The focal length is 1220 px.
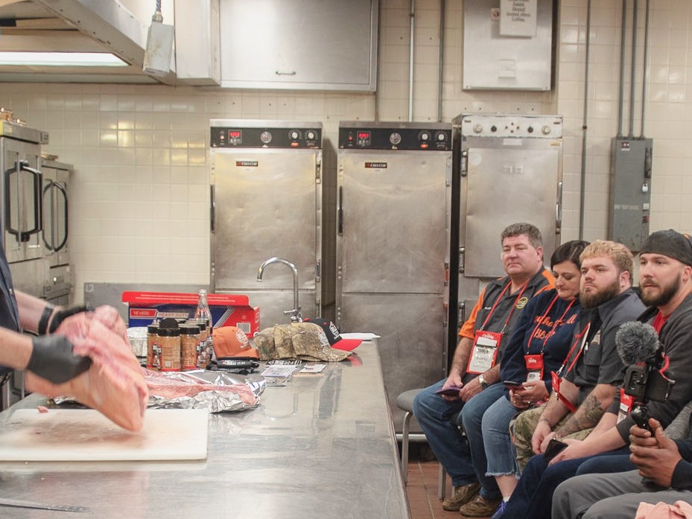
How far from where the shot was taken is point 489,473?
19.2 ft

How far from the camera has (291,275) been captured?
8.14 meters

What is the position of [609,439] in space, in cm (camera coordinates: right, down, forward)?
(98, 67, 443)

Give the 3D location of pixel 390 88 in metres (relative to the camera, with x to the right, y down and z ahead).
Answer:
(0.33, -1.19, 8.76)

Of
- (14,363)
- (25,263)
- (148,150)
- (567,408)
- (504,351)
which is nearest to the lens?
(14,363)

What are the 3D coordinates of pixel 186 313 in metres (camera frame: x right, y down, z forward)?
(-0.70, 0.25, 5.46)

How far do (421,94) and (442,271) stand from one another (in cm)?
141

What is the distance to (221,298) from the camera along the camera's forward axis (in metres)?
5.92

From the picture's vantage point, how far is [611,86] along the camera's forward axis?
28.2ft

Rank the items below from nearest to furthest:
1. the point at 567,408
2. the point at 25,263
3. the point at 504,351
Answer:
the point at 567,408
the point at 504,351
the point at 25,263

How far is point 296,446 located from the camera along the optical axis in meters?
2.69

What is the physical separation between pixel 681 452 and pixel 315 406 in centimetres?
150

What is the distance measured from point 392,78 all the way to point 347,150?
93cm

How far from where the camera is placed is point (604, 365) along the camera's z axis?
488 cm

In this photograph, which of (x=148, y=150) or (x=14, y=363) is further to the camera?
(x=148, y=150)

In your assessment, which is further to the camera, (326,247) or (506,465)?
(326,247)

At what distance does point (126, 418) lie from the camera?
251cm

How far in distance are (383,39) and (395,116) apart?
54 centimetres

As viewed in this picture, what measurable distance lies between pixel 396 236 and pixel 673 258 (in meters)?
3.53

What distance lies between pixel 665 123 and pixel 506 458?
380cm

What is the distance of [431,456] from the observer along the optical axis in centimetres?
789

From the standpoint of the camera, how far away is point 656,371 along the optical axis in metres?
4.43

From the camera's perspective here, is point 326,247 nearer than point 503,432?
No
